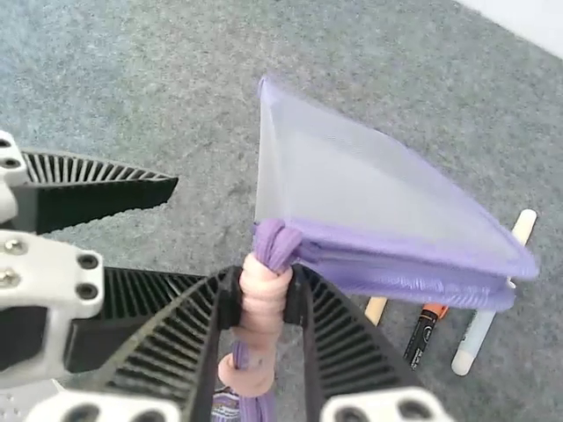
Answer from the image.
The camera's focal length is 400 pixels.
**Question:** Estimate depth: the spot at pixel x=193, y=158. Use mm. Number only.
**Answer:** 337

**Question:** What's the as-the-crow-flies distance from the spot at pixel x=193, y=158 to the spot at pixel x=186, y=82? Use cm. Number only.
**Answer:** 8.4

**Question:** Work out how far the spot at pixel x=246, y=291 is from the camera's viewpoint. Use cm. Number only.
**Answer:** 12.3

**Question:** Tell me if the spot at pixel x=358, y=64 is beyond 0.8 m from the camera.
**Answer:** No

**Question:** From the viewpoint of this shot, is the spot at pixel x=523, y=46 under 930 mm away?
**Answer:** Yes

